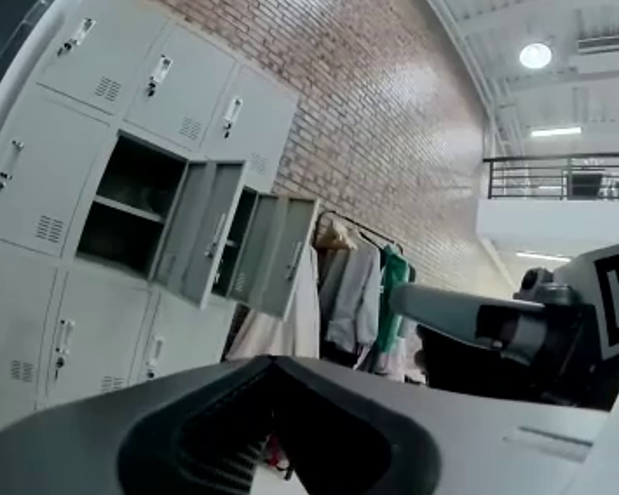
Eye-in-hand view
### Estimate the distance between the camera and the spot at pixel (464,267). Give it in m.
4.25 m.

### Looking at this photo, what's the depth of the spot at pixel (394,98), in m?
2.34 m.

### Tell me how far into the scene the spot at pixel (229,236) sits, measured from the camera. Give it in m.
1.00 m.

### What depth would a depth sensor at the camera report for the spot at pixel (506,281), in m?
5.86 m.

### What is the Euclidean distance between the spot at pixel (367,295) and the spot at pixel (229,236), in m?
0.85 m.

### Report the depth value at the spot at pixel (367,295). Give it in m.
1.47 m.

### Which of the two, the spot at pixel (459,201) or the spot at pixel (372,147), is further from the camera?
The spot at pixel (459,201).

